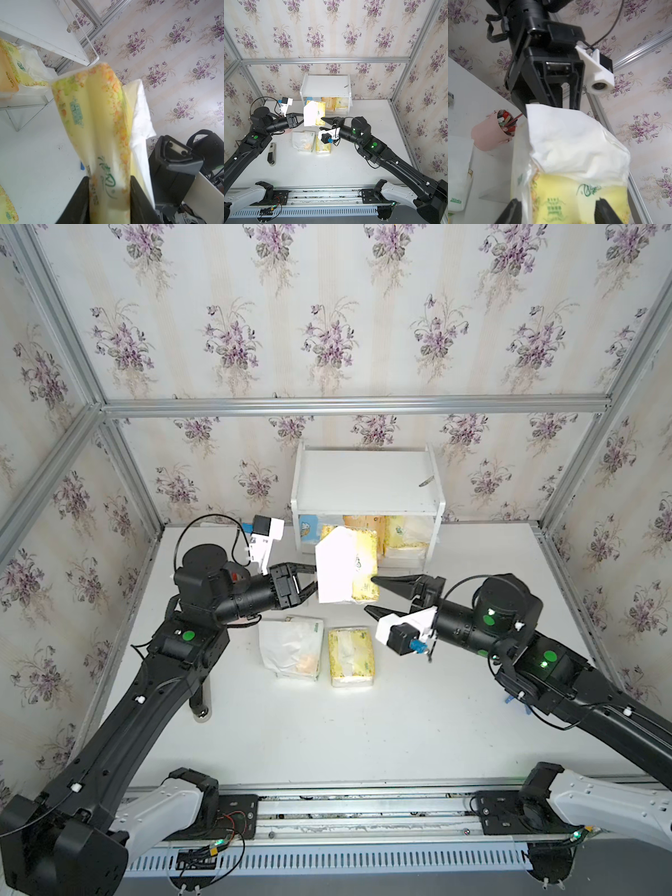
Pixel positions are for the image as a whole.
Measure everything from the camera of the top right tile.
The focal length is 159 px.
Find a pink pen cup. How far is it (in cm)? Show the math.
Pixel: (490, 131)
Edges: (488, 115), (507, 142)
Size in the image = sqrt((507 - 488)^2 + (142 - 115)^2) = 33 px
Actual size ≈ 10.1 cm
Distance from the camera = focal length * actual size / size in the image = 159 * 10.1 / 33 = 48.7 cm
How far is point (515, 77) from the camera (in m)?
0.188
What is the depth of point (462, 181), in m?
0.375
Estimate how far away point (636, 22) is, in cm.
67.2
